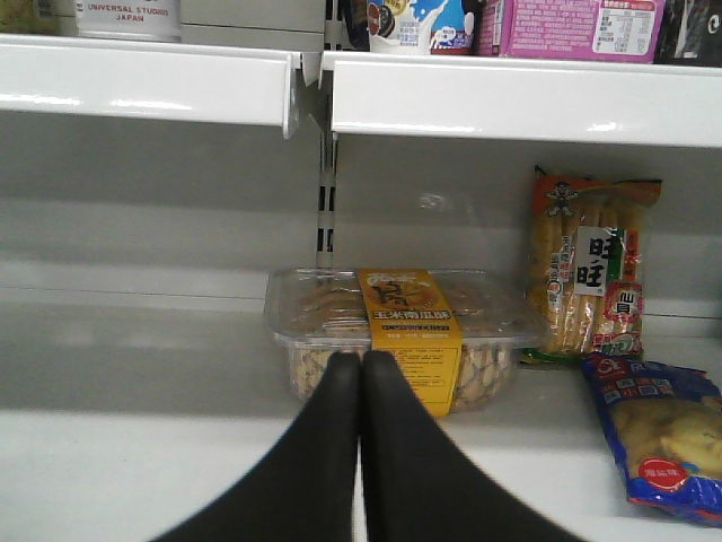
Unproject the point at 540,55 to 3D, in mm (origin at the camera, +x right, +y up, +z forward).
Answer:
(97, 108, 306)

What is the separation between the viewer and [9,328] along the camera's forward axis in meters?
0.60

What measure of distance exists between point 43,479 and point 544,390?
0.42m

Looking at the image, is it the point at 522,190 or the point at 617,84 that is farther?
the point at 522,190

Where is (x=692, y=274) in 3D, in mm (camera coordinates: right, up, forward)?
(380, -25, 653)

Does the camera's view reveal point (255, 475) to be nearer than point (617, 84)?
Yes

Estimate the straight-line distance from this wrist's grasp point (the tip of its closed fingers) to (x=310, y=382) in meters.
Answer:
0.36

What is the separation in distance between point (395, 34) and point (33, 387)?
43.3 centimetres

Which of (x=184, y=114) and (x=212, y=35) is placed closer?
(x=184, y=114)

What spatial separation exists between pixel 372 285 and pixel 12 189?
41.4 centimetres

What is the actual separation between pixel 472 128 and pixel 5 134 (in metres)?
0.57

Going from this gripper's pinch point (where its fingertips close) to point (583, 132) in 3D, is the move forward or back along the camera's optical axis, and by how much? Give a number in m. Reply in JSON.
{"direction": "forward", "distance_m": 0.104}

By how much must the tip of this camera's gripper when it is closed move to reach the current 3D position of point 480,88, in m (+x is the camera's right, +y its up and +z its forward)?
(0.046, 0.095, 0.100)

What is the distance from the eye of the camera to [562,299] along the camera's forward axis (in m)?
0.57

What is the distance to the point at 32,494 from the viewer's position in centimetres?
38.6

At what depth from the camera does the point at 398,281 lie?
52.7 centimetres

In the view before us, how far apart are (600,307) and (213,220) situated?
1.384ft

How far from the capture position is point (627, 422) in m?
0.45

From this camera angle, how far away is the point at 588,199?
0.57 metres

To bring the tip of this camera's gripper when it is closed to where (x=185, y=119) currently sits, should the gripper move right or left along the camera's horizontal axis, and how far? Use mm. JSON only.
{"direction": "left", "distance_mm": 76}

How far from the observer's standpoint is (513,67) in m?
0.22

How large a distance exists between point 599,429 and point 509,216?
242mm

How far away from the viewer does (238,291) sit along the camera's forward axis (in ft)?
2.15

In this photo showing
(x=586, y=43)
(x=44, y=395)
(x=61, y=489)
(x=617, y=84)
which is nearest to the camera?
(x=617, y=84)

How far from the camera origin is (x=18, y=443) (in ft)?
1.42

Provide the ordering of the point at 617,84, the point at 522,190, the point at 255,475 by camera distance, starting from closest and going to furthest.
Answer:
1. the point at 255,475
2. the point at 617,84
3. the point at 522,190

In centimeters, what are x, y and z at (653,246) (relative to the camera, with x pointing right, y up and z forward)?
(33.0, 0.8, 64.1)
